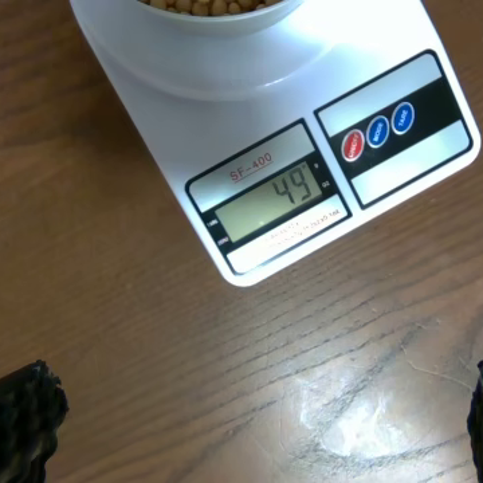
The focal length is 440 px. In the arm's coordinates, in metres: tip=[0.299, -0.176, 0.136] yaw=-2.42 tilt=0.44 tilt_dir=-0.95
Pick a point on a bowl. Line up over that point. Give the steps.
Bowl: pixel (230, 26)
Going straight down, the gripper lands at: (255, 298)
Offset right in the image ≈ -0.013 m
Offset up in the image ≈ 0.118 m
Image right, in the arm's axes = (cos(yaw), sin(yaw)) = (cos(-2.42), sin(-2.42)) = (-0.751, -0.661)
Image up, in the arm's axes = (-sin(yaw), cos(yaw)) = (0.661, -0.751)
Move = offset right × image right + offset up × image up = -0.013 × (-0.751, -0.661) + 0.118 × (0.661, -0.751) = (0.088, -0.080) m
Goal = tip + move = (0.299, -0.176) + (0.088, -0.080) = (0.387, -0.256) m
Length of the move = √(0.088² + (-0.080)²) = 0.119 m
Already lined up (within 0.02 m)? 0.119 ≥ 0.02, so no
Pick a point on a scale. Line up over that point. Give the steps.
Scale: pixel (303, 121)
Going straight down, the gripper lands at: (255, 298)
Offset right in the image ≈ 0.022 m
Offset up in the image ≈ 0.091 m
Image right, in the arm's axes = (cos(yaw), sin(yaw)) = (cos(-2.42), sin(-2.42)) = (-0.751, -0.661)
Image up, in the arm's axes = (-sin(yaw), cos(yaw)) = (0.661, -0.751)
Move = offset right × image right + offset up × image up = 0.022 × (-0.751, -0.661) + 0.091 × (0.661, -0.751) = (0.044, -0.083) m
Goal = tip + move = (0.299, -0.176) + (0.044, -0.083) = (0.343, -0.259) m
Length of the move = √(0.044² + (-0.083)²) = 0.094 m
Already lined up (within 0.02 m)? 0.094 ≥ 0.02, so no
